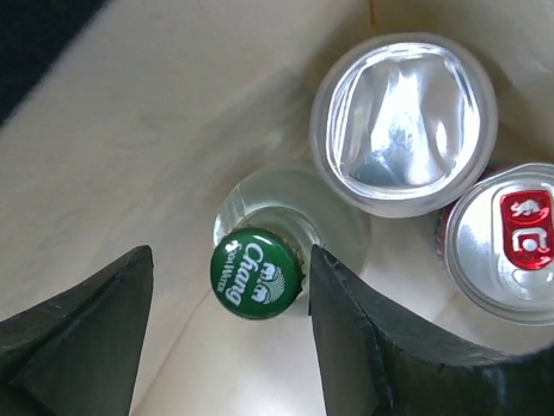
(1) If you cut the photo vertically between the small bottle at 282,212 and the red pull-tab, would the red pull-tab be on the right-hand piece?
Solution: Yes.
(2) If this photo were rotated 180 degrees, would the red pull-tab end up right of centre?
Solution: No.
